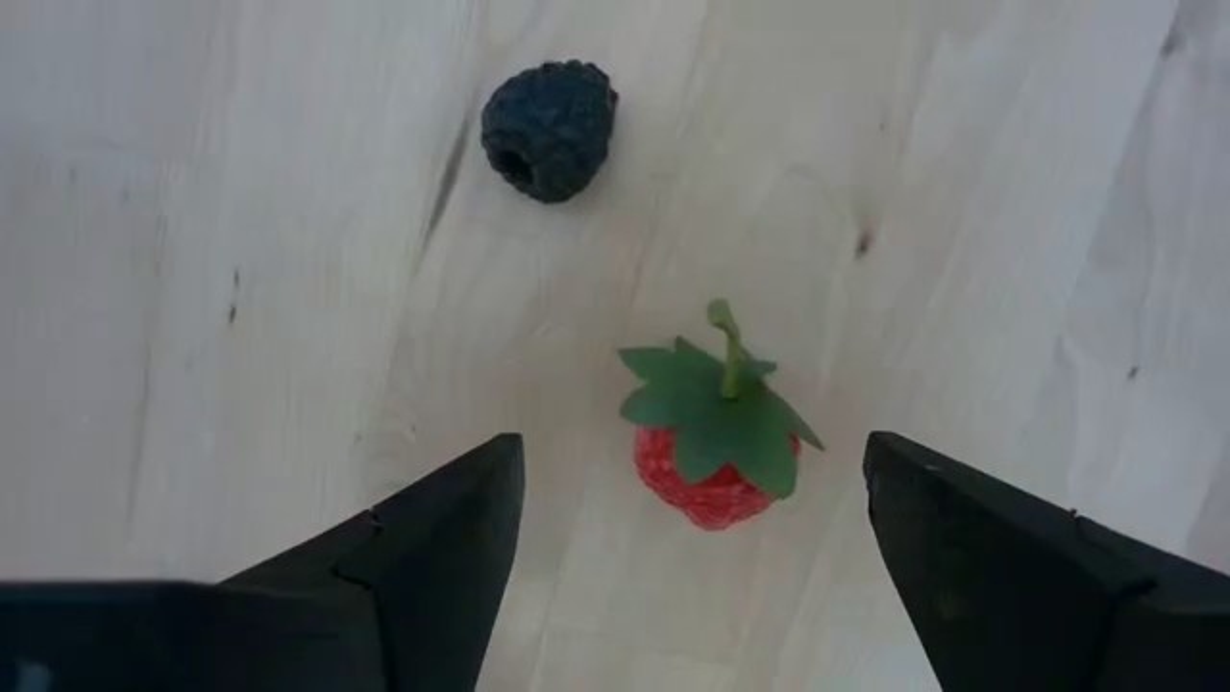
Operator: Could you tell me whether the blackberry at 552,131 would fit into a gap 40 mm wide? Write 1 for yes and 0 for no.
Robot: 1
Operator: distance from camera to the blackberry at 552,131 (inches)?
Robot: 4.5 in
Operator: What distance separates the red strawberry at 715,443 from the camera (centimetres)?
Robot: 11.4 cm
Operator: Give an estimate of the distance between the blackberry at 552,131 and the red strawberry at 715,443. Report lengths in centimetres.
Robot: 6.5 cm
